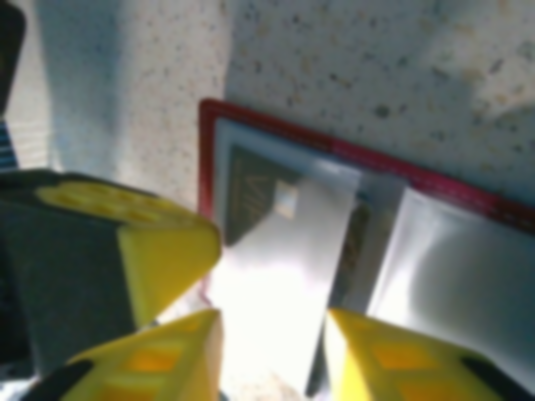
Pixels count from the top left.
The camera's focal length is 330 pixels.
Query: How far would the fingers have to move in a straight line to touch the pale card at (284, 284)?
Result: 1.1 inches.
